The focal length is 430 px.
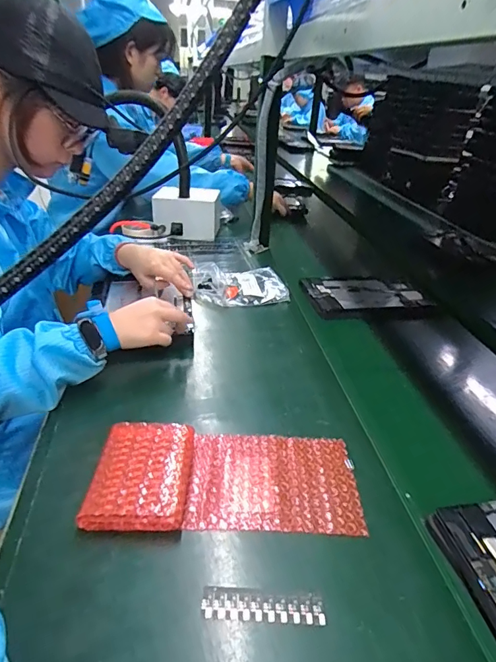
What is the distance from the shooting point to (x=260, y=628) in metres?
0.34

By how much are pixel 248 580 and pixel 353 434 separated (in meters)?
0.21

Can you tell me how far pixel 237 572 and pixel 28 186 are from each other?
708mm

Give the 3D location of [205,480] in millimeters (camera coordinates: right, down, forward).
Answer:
(-45, 157, 453)

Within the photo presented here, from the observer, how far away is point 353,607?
0.35 meters

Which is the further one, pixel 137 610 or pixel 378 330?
pixel 378 330

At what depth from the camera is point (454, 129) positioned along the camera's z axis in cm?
152.9

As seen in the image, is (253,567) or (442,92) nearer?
(253,567)

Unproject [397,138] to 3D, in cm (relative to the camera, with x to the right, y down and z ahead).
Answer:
(58.6, -75.5, 169.8)

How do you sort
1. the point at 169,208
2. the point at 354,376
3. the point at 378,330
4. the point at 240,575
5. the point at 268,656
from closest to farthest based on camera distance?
the point at 268,656 → the point at 240,575 → the point at 354,376 → the point at 378,330 → the point at 169,208

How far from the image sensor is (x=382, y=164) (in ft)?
5.82

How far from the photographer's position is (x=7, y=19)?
1.721 feet

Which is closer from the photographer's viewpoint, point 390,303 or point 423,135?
point 390,303

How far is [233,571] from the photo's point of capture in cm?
37.4

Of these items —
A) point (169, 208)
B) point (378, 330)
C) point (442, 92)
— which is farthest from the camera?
point (442, 92)

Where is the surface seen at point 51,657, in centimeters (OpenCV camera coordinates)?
(-14.4, 23.7, 31.2)

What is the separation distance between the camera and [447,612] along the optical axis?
352mm

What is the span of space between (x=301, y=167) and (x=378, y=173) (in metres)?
0.87

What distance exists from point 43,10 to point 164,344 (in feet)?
1.49

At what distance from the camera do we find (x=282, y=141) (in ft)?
8.69

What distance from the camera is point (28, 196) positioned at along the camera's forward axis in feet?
2.46

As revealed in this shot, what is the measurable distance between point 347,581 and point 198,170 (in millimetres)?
1049

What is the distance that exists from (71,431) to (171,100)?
2.38 m
